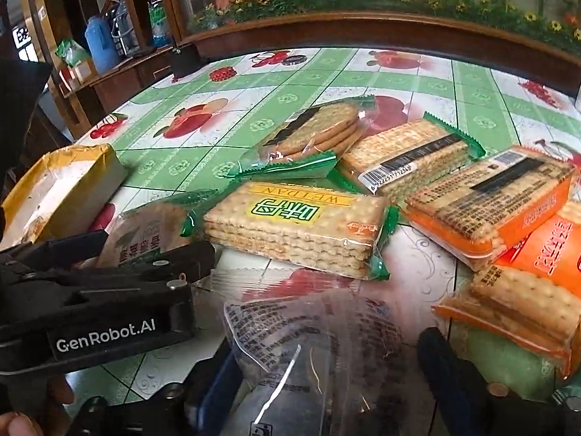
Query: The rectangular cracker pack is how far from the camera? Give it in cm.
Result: The distance between the lens and the rectangular cracker pack is 12.9cm.
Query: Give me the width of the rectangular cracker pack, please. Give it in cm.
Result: The width across the rectangular cracker pack works out to 3.9cm.
